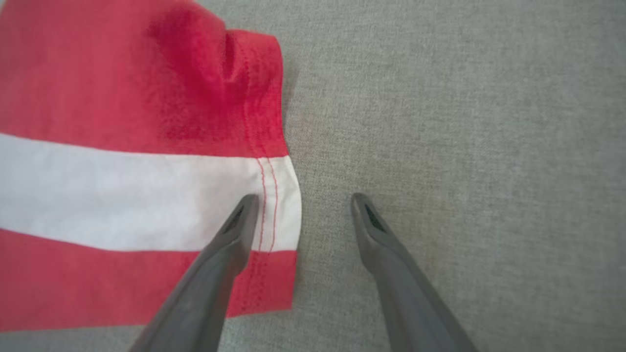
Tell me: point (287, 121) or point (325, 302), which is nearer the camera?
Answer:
Should be point (325, 302).
